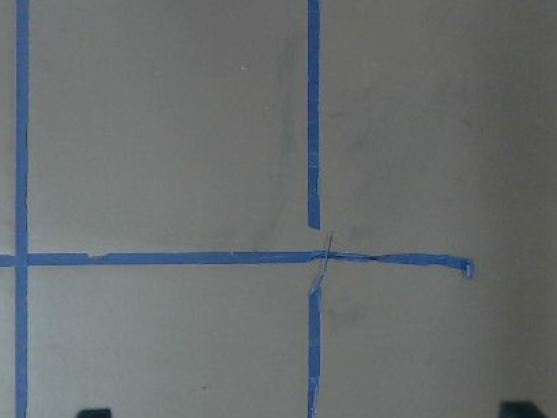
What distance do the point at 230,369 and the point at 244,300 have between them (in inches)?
2.34

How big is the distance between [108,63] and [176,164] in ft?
0.331

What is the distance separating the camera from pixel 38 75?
0.514 m

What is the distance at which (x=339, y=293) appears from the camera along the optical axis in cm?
53.8

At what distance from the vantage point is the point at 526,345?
1.808ft

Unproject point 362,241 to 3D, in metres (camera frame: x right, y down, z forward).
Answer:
(0.071, 0.027, 0.538)

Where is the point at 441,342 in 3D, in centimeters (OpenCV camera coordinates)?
(13.8, 11.3, 54.6)

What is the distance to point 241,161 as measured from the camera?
1.734 ft

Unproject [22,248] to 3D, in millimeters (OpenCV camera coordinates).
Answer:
(-212, 33, 518)

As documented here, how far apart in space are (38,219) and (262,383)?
231mm

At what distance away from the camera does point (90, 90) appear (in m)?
0.518

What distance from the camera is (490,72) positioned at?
54.1cm

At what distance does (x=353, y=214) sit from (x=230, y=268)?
11.3 cm

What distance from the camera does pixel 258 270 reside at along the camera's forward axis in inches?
20.97

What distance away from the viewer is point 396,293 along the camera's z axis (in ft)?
1.777

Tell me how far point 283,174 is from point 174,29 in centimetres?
15.2

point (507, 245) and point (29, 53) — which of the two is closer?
point (29, 53)

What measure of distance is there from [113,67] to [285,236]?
0.201 m

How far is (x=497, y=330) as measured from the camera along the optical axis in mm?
549

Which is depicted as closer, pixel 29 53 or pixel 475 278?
pixel 29 53
